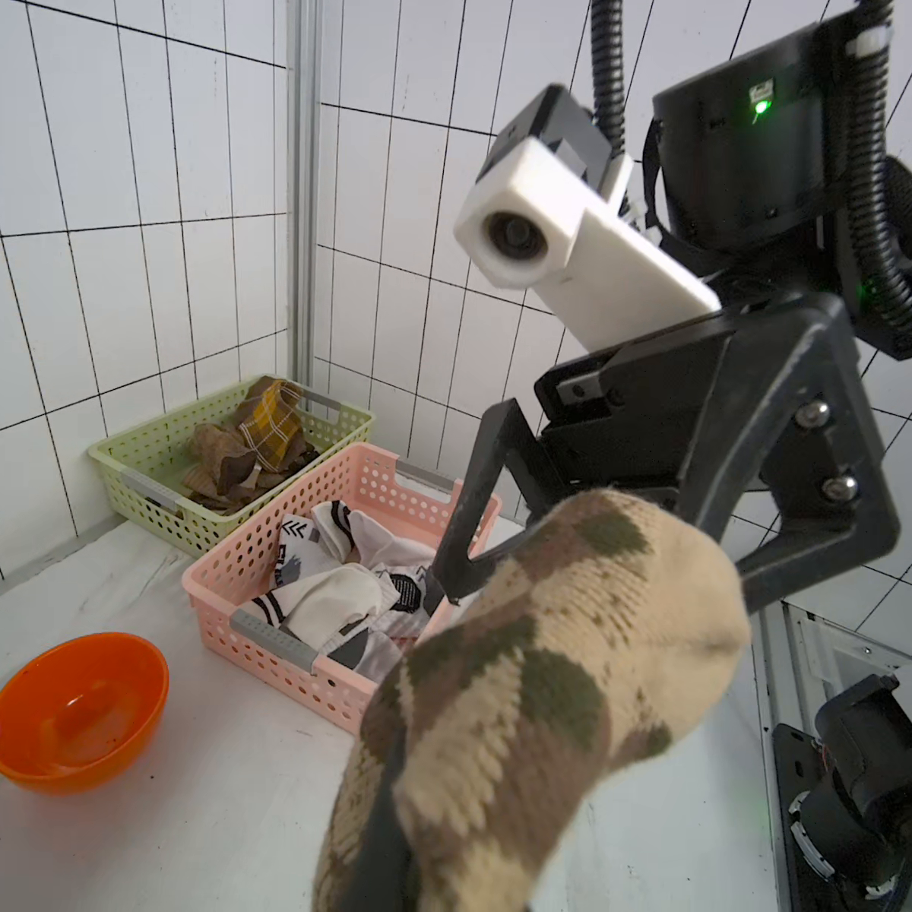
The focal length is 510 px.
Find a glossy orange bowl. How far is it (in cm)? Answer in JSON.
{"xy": [82, 704], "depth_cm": 39.7}
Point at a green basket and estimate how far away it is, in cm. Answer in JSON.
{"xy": [158, 454], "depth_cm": 66.3}
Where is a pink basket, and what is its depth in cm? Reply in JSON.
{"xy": [356, 479], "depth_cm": 68.1}
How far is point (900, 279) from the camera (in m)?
0.183
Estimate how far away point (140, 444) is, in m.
0.635
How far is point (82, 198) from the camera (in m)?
0.490
